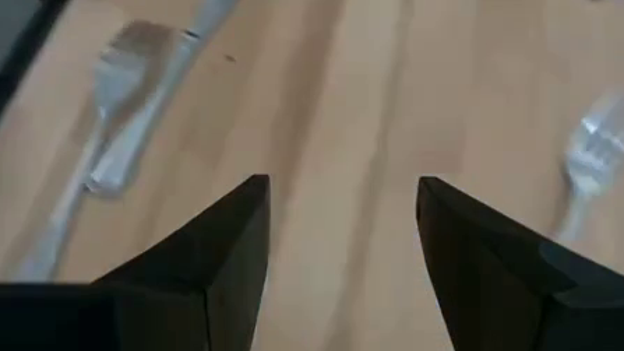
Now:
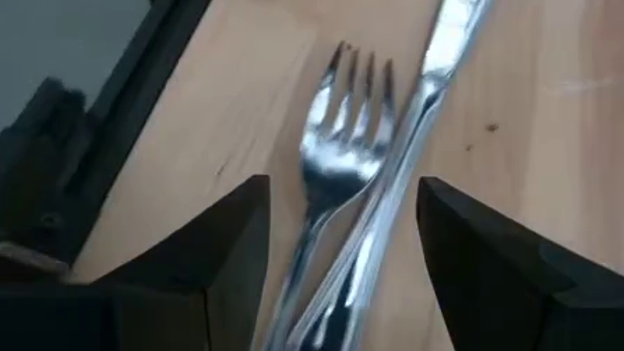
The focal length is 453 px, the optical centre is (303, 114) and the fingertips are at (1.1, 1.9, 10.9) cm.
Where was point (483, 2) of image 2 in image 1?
out of view
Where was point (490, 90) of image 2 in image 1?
[233, 38]
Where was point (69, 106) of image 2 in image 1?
out of view
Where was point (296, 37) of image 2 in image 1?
[116, 21]
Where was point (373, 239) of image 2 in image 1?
[137, 125]
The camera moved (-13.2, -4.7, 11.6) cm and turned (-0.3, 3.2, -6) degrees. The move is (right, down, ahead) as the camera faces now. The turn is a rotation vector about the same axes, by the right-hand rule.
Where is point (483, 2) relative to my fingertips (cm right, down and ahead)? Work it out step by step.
Match in image 1: out of view, so can't triangulate
Depth: about 19.1 cm
Right of the camera = (x - centre x) * depth / focal length = (483 - 303) * 19.1 / 453 = 7.6 cm
Down from the camera = (y - centre y) * depth / focal length = (2 - 114) * 19.1 / 453 = -4.7 cm
Offset = (right, down, depth) - fingertips = (7.6, -4.7, 19.1) - (1.1, 1.9, 10.9) = (6.5, -6.6, 8.2) cm
If I closed now, would that point be between the fingertips? no
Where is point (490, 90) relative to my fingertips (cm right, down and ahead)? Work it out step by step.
Match in image 1: (233, 38)
Lens distortion: small
With the camera's turn undone = (233, 38) rotated by (0.3, -3.2, 6) degrees = (215, 26)
Parallax in x = 215 - 490 = -275 px
Pixels from centre = 215 - 303 = -88 px
Depth = (focal length * move right - pixels from centre * move ahead) / parallax = (453 * (-13.2) - (-88) * 11.6) / (-275) = (-5979.6 - (-1020.8)) / (-275) = -4958.8 / (-275) = 18.0 cm
Right of the camera = (x - centre x) * depth / focal length = (490 - 303) * 18.0 / 453 = 7.4 cm
Down from the camera = (y - centre y) * depth / focal length = (90 - 114) * 18.0 / 453 = -1.0 cm
Offset = (right, down, depth) - fingertips = (7.4, -1.0, 18.0) - (1.1, 1.9, 10.9) = (6.3, -2.9, 7.1) cm
If I closed now, would that point be between the fingertips? no
